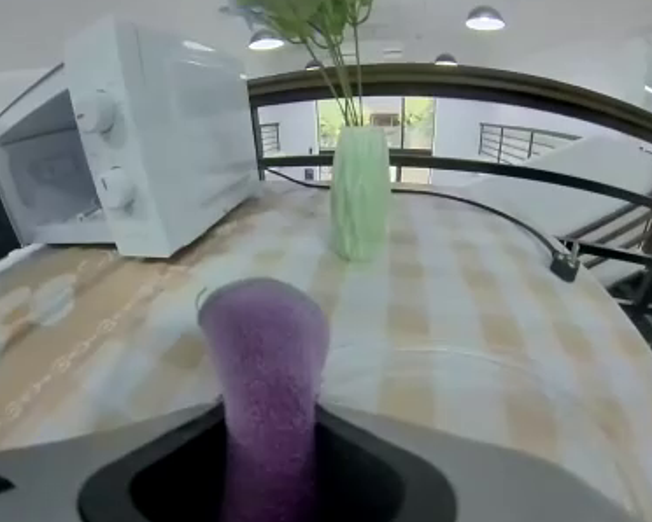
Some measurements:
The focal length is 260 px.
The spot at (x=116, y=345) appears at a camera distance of 0.148 meters.
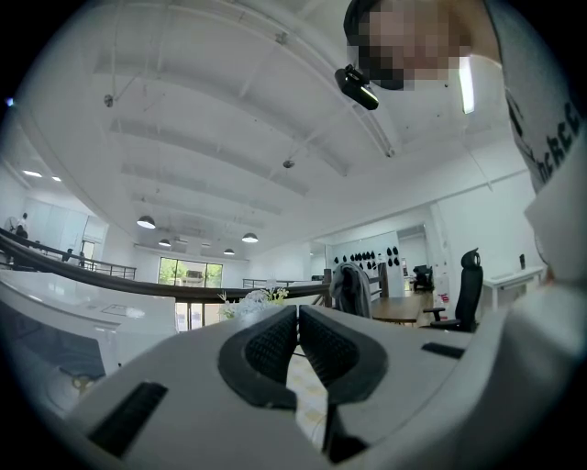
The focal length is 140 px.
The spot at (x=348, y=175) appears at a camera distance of 3.172 meters.
